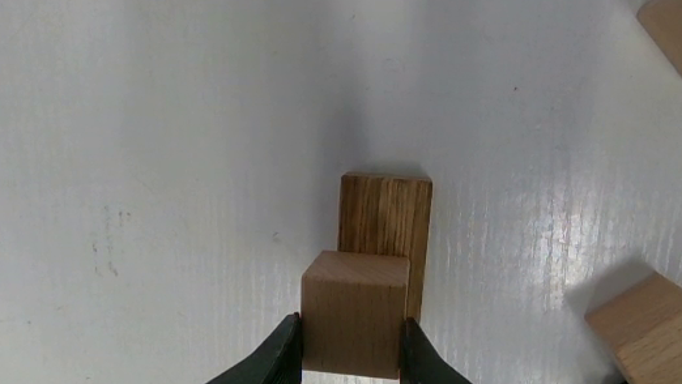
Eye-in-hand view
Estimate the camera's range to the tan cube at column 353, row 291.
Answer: 144mm
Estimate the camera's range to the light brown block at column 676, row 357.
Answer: 155mm
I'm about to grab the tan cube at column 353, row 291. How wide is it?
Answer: 29mm
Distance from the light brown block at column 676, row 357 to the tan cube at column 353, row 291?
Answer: 101mm
